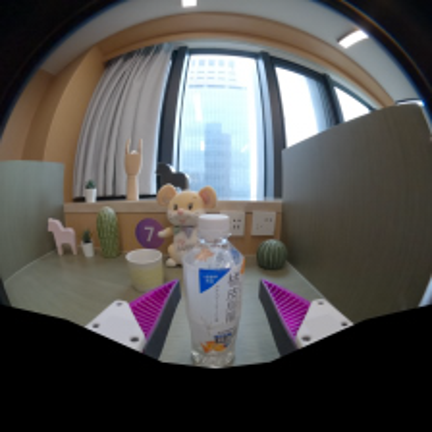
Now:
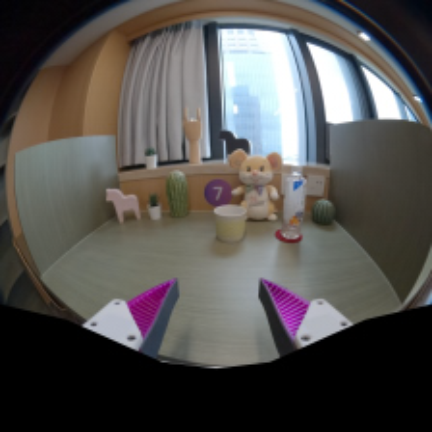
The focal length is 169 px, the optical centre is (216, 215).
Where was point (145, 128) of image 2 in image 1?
[96, 159]
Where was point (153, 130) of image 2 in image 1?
[102, 161]
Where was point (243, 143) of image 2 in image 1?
[180, 178]
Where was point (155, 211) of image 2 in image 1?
[88, 247]
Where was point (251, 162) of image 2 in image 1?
[179, 200]
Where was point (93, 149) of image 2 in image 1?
[42, 176]
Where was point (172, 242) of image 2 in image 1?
[90, 283]
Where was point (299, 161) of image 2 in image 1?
[256, 197]
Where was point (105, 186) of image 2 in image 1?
[48, 215]
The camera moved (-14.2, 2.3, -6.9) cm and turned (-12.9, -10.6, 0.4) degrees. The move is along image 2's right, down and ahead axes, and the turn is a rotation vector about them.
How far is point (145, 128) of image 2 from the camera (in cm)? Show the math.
In image 1: (96, 159)
Lens distortion: too large to triangulate
Estimated depth ~ 87.4 cm
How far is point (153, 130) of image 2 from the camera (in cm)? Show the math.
In image 1: (102, 161)
Lens distortion: too large to triangulate
Estimated depth ~ 86.7 cm
